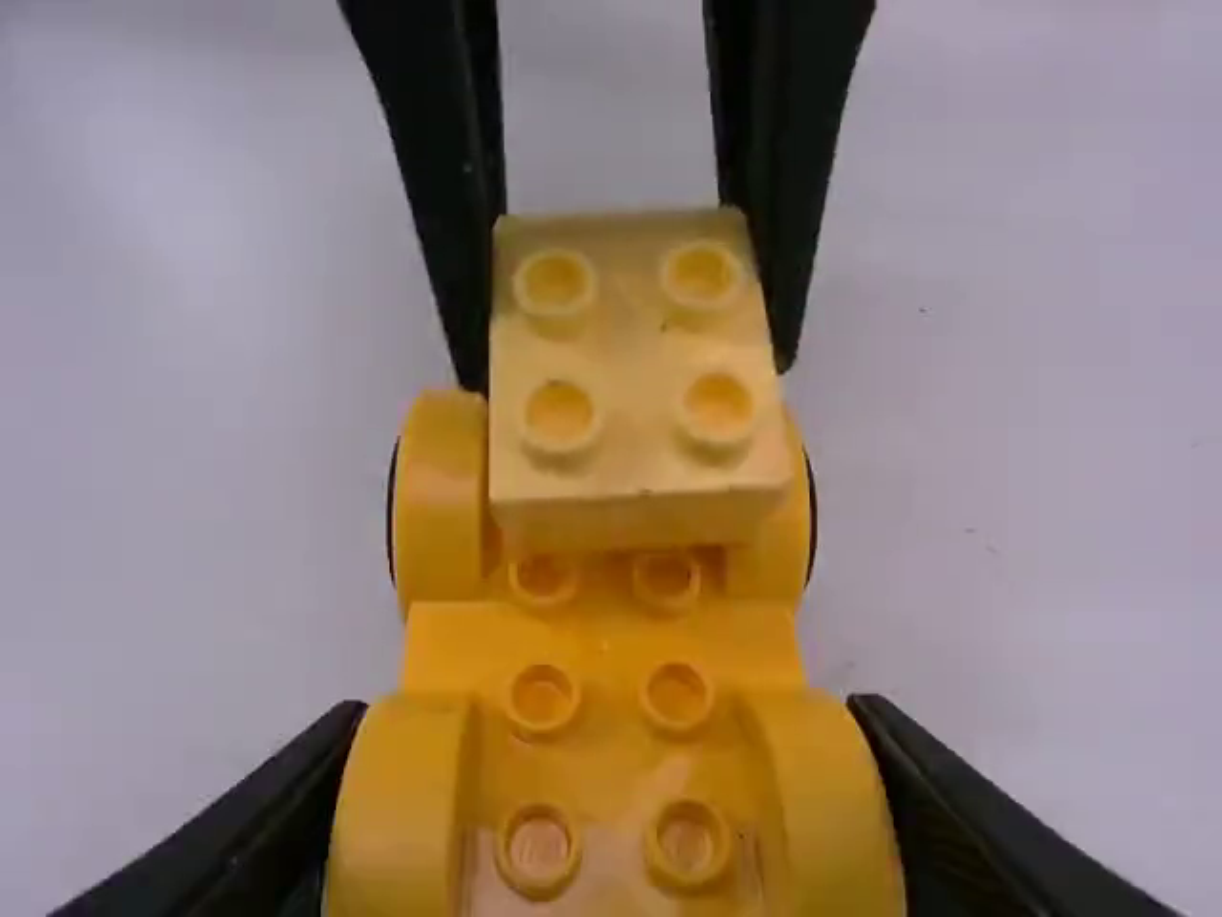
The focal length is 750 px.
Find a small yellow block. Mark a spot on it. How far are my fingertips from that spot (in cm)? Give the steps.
Where the fingertips would meet: at (618, 742), depth ≈ 9.5 cm
Small yellow block: at (638, 421), depth ≈ 8.3 cm
Forward = object depth - fingertip depth = 8.3 - 9.5 = -1.2 cm
Right of the fingertips ≈ 0.2 cm
Down from the fingertips ≈ -4.0 cm
Straight-line distance = √(forward² + right² + down²) = √((-1.2)² + 0.2² + (-4.0)²) = 4.2 cm
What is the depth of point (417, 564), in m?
0.10
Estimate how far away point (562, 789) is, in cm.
8.4
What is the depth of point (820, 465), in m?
0.14
